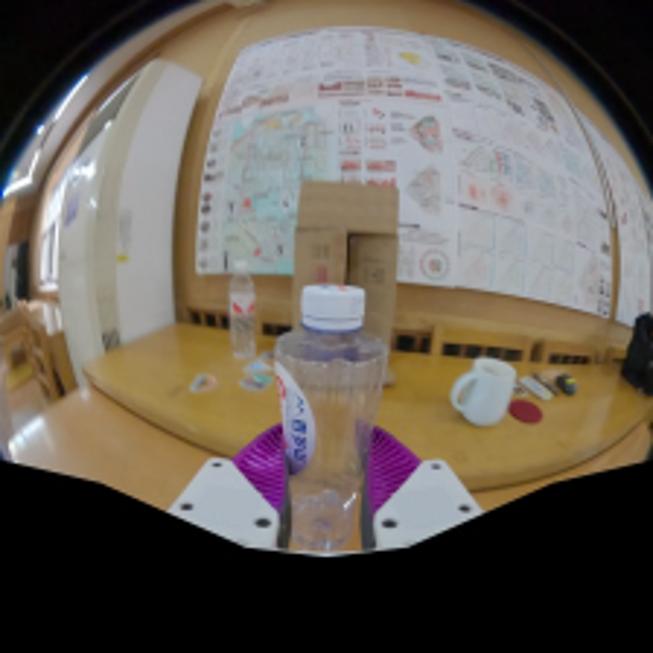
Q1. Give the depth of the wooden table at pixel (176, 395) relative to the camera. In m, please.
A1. Roughly 0.402 meters.

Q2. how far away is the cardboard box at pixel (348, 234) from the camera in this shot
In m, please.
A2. Roughly 0.530 meters.

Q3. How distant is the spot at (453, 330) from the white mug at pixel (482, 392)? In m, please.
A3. Roughly 0.370 meters.

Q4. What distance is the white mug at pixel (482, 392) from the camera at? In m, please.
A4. Roughly 0.337 meters.

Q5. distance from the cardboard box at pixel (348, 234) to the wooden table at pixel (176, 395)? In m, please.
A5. Roughly 0.480 meters.

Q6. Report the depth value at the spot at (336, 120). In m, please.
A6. Roughly 0.598 meters.

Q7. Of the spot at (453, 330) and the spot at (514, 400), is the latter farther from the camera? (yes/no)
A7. No.

